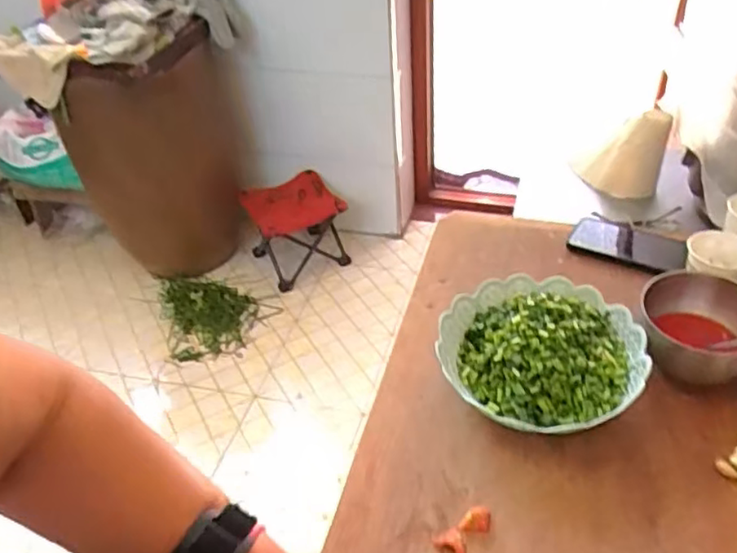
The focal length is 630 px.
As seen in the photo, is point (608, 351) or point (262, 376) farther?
point (262, 376)

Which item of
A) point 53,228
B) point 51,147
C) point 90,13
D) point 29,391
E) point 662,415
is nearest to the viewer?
point 29,391

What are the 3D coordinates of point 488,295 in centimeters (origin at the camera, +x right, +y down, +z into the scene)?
(13.5, 2.2, 69.7)

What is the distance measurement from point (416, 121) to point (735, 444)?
1785 millimetres

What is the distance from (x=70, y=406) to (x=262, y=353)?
146.6 centimetres

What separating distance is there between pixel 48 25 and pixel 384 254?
1.090 meters

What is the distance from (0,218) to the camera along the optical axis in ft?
7.643

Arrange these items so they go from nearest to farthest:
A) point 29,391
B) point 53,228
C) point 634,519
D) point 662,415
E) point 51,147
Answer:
point 29,391, point 634,519, point 662,415, point 51,147, point 53,228

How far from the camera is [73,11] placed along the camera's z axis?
164.4cm

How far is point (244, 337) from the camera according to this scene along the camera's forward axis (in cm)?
189.8

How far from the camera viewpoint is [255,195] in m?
2.064

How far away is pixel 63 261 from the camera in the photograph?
7.117 ft

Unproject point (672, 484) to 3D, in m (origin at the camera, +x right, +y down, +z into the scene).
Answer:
(0.272, 0.186, 0.542)

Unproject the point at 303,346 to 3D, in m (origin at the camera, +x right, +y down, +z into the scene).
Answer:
(-0.180, 0.200, 1.834)

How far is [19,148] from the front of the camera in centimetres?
202.5

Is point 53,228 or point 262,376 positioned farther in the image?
point 53,228

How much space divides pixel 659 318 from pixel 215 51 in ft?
4.815

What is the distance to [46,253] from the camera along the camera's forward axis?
218.8 cm

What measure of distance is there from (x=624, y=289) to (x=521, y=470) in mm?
302

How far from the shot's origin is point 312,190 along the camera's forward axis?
2082mm

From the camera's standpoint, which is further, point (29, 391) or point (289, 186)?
point (289, 186)

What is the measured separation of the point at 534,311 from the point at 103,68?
1.301 meters

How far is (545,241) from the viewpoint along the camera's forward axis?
84.6 cm
